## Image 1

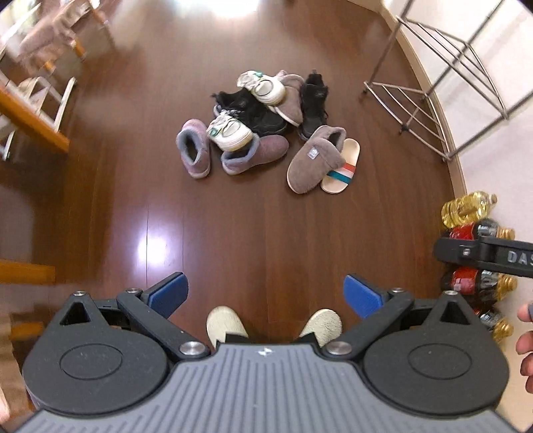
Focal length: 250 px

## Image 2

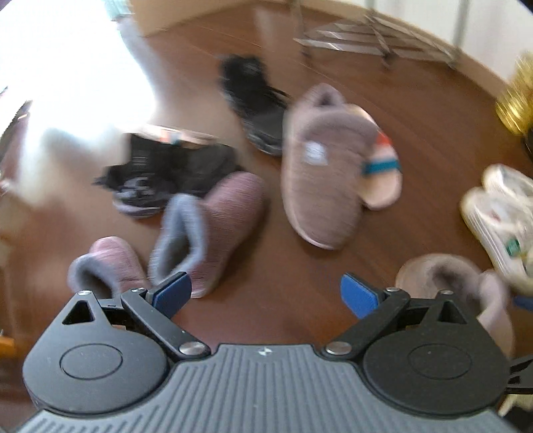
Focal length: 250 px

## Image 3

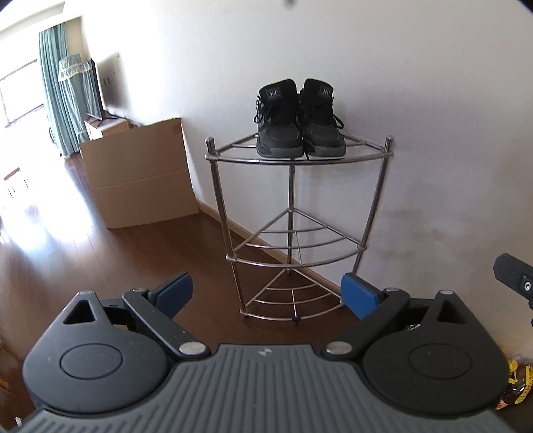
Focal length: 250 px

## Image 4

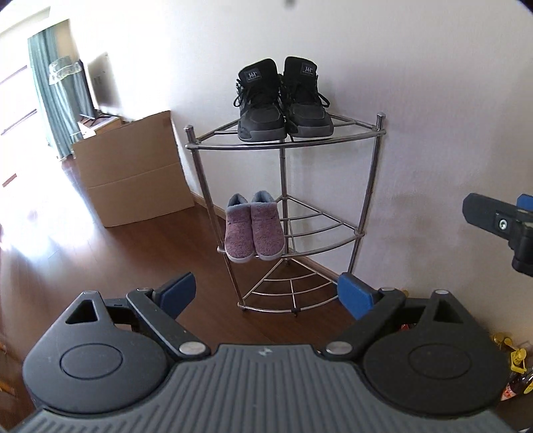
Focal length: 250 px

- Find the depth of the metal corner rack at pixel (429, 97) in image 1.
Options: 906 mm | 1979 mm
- 906 mm
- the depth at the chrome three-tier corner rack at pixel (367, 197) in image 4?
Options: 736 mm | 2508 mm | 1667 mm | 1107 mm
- 736 mm
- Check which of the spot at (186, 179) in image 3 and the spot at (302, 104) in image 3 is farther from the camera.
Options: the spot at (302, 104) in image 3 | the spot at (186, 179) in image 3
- the spot at (186, 179) in image 3
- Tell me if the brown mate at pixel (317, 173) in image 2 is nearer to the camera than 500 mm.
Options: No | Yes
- Yes
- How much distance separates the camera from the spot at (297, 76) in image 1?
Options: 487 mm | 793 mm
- 793 mm
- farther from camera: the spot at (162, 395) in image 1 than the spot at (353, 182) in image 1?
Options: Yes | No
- No
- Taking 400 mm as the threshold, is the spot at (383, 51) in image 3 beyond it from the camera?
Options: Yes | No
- Yes
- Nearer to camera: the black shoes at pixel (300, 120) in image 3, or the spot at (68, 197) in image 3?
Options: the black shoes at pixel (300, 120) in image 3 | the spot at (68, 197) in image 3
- the black shoes at pixel (300, 120) in image 3
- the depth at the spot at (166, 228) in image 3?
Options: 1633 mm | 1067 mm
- 1633 mm
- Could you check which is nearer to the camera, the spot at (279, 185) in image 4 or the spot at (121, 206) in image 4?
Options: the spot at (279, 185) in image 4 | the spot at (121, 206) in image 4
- the spot at (279, 185) in image 4
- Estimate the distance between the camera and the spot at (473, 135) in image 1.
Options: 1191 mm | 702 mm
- 702 mm
